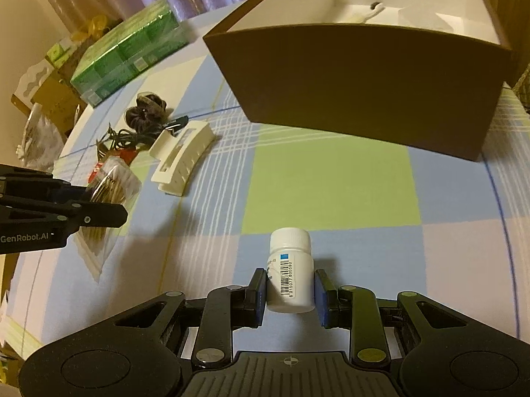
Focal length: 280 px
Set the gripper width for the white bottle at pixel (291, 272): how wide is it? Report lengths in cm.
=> about 2.4 centimetres
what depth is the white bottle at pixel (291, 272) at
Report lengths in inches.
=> about 5.2 inches
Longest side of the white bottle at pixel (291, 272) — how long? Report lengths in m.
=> about 0.044 metres
